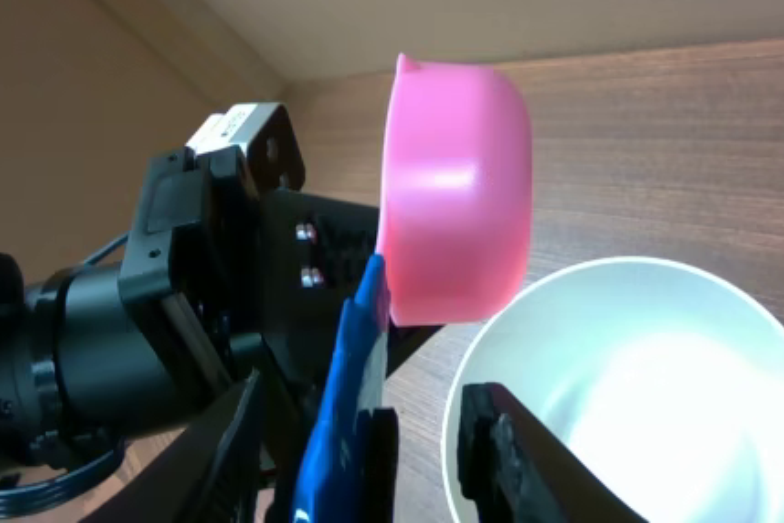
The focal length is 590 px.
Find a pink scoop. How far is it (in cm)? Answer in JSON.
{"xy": [455, 169], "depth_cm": 13.3}
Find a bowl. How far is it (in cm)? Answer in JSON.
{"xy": [646, 359], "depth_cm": 32.0}
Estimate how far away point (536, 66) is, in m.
0.60
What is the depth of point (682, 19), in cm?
47.5
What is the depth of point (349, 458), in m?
0.08
